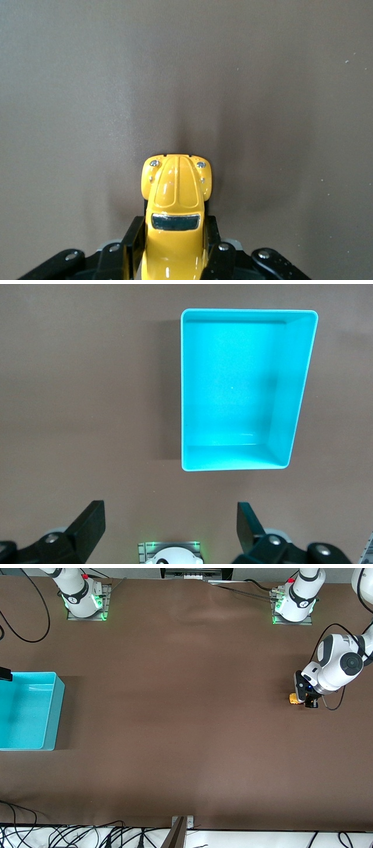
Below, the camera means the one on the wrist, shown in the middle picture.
Is the empty bin at <281, 389> less than 0.26 m from where the fingers end?
no
